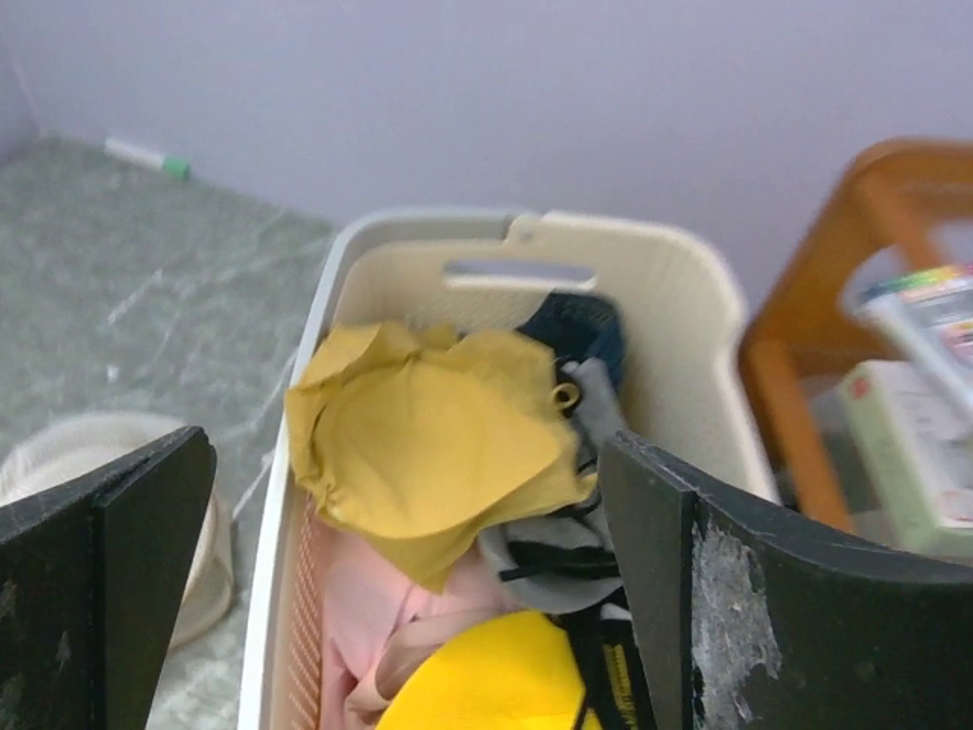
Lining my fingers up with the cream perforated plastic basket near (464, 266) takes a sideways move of 3.1 centimeters to the right.
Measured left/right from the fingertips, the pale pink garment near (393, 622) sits 1.4 centimeters to the left.
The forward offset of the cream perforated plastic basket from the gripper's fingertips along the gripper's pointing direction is 29.6 centimeters.
